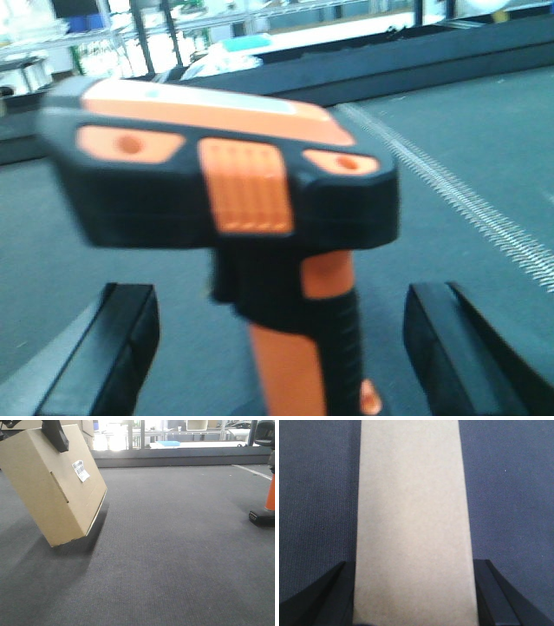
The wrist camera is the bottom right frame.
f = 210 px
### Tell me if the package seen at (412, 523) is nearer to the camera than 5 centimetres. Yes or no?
No.

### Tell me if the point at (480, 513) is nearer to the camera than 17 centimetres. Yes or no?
No.

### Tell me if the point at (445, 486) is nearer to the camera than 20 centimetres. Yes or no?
Yes.

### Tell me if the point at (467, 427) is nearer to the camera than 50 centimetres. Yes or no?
Yes.

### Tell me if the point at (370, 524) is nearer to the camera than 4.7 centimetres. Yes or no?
No.

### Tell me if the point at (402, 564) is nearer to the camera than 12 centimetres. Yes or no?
Yes.

